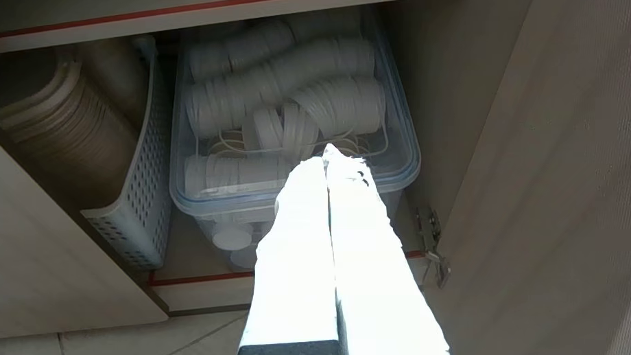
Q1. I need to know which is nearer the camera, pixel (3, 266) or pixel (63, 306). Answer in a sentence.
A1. Of the two, pixel (3, 266) and pixel (63, 306), the one nearest the camera is pixel (3, 266).

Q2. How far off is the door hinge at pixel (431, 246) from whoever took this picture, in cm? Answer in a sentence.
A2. In this image, the depth of the door hinge at pixel (431, 246) is roughly 60.6 cm.

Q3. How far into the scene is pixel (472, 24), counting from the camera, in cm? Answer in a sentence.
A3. Relative to the camera, pixel (472, 24) sits at a depth of 39.9 cm.

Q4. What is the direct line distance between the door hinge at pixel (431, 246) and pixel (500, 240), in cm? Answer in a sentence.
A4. The real-world distance between the door hinge at pixel (431, 246) and pixel (500, 240) is approximately 19.4 cm.

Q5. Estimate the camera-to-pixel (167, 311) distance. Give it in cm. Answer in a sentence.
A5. Pixel (167, 311) appears at a camera distance of 67.1 cm.

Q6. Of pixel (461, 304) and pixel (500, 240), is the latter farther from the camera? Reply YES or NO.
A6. NO

